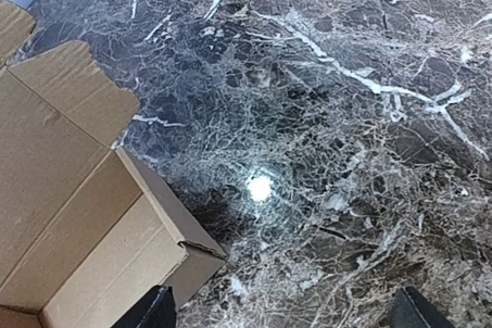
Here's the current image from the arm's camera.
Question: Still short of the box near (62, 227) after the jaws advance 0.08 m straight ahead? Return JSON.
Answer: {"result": true}

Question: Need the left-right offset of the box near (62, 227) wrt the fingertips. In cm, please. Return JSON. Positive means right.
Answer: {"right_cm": -15.9}

